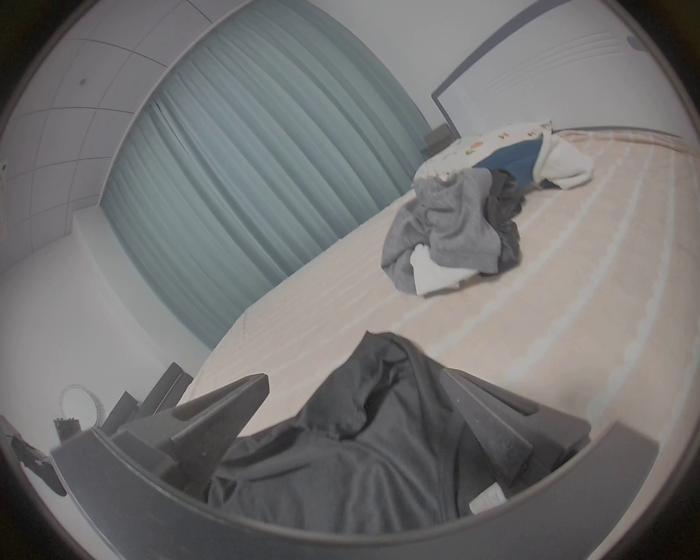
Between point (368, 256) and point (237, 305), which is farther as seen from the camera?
point (237, 305)

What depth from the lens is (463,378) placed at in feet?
0.238

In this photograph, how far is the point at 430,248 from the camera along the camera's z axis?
25.4 cm

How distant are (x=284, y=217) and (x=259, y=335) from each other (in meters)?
1.081

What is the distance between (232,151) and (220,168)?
17.7cm

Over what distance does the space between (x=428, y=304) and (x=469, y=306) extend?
0.204ft

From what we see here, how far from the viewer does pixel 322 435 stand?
0.565 ft

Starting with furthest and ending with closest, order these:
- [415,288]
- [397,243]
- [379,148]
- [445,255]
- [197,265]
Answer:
[197,265] > [379,148] > [397,243] > [415,288] > [445,255]

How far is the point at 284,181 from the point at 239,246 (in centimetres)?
69.7

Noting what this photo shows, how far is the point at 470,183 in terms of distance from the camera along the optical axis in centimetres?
22.2

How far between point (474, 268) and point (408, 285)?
11.4cm

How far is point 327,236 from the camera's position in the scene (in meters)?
1.519

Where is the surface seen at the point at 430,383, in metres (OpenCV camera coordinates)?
(0.076, 0.096, 0.155)

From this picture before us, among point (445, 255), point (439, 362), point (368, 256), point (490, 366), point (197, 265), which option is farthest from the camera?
point (197, 265)

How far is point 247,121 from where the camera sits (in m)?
1.105

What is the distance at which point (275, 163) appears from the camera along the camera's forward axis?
1.268 m

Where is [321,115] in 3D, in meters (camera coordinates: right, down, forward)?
(-0.206, -1.224, 1.121)

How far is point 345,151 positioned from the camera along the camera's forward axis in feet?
4.089

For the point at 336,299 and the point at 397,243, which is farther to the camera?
the point at 336,299

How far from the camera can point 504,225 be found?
24.2 centimetres

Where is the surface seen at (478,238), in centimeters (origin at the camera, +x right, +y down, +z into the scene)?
(15.7, -5.0, 20.0)

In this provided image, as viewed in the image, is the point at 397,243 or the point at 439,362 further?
the point at 397,243

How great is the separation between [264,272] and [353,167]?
1176 mm
